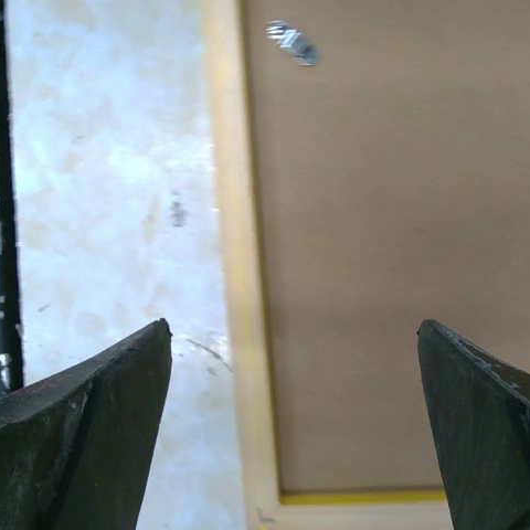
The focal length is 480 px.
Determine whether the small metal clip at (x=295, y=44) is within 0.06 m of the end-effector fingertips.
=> nope
